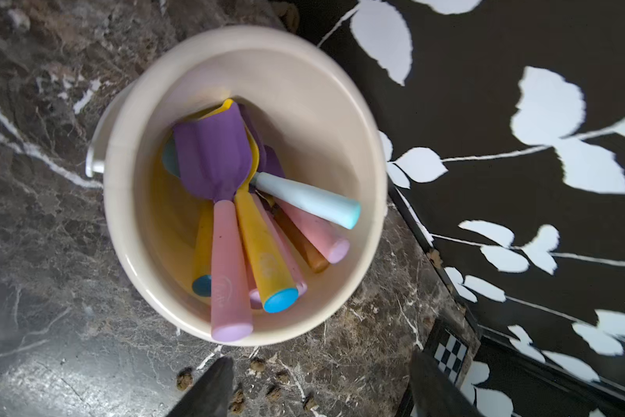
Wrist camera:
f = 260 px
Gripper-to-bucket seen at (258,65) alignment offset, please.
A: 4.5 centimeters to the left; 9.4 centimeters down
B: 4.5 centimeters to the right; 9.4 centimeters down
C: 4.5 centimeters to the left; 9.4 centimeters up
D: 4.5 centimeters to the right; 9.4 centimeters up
C
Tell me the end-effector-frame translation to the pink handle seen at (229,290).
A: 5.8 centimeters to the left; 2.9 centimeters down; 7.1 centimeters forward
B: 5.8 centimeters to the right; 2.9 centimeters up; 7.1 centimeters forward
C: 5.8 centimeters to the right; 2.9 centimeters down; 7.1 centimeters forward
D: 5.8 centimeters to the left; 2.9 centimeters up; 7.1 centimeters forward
A
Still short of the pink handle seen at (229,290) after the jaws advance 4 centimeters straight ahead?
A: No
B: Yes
B
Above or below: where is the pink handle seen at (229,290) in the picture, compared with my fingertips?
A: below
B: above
B
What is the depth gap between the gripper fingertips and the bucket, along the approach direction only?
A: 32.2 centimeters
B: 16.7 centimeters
B
